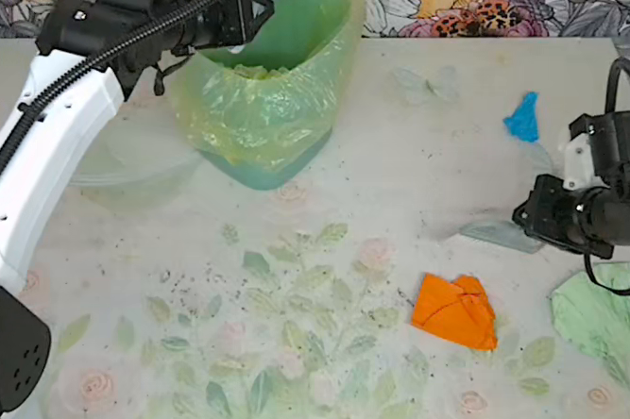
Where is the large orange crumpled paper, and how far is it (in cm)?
(460, 311), 92.2 cm
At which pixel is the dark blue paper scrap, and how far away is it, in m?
(523, 124), 1.120 m
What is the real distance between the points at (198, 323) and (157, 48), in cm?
45.9
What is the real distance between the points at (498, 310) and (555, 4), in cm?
56.6
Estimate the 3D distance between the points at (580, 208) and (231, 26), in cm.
39.0
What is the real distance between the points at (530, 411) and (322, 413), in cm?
24.9
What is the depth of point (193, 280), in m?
0.955
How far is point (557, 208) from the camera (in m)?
0.749
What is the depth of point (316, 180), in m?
1.063
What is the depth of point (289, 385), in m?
0.866
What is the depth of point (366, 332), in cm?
91.1
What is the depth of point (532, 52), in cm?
122.9
